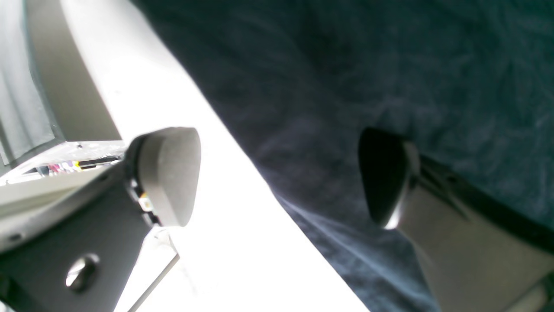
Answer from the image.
The front-to-back separation from the surface at (12, 119) back to the surface at (77, 154) is 10.0 centimeters.
